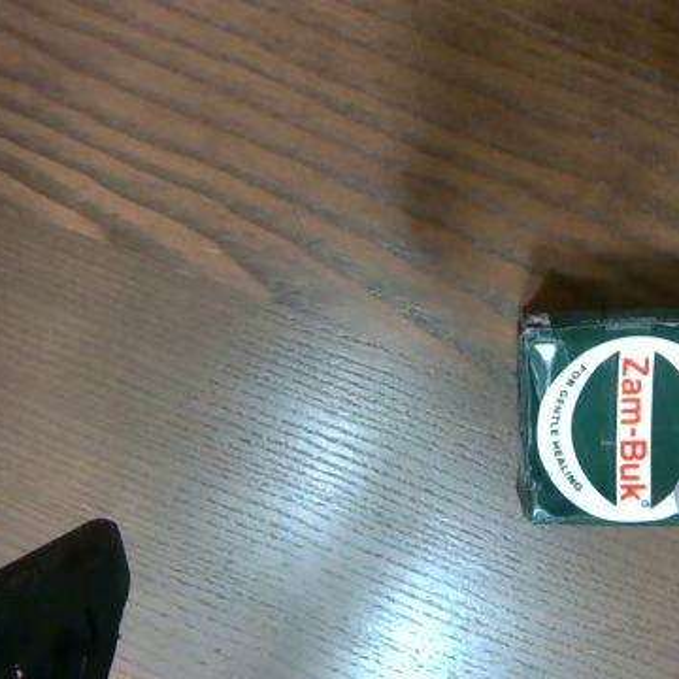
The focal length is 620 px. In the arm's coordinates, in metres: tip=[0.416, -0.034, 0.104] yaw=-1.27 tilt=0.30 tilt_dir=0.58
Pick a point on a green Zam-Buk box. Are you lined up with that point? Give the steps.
Green Zam-Buk box: at (630, 376)
Spot straight below the gripper: (442, 386)
Gap right in the picture ≈ 0.054 m
Gap up in the picture ≈ 0.012 m
Picture right, in the arm's axes = (cos(yaw), sin(yaw)) = (cos(-1.27), sin(-1.27)) = (0.296, -0.955)
Picture up, in the arm's axes = (-sin(yaw), cos(yaw)) = (0.955, 0.296)
Move = gap right * picture right + gap up * picture up = 0.054 * (0.296, -0.955) + 0.012 * (0.955, 0.296) = (0.027, -0.048) m
New position = tip + move = (0.416, -0.034) + (0.027, -0.048) = (0.443, -0.082) m
Length of the move = sqrt(0.027^2 + (-0.048)^2) = 0.055 m
Lined up (within 0.02 m)? 0.055 >= 0.02, so no
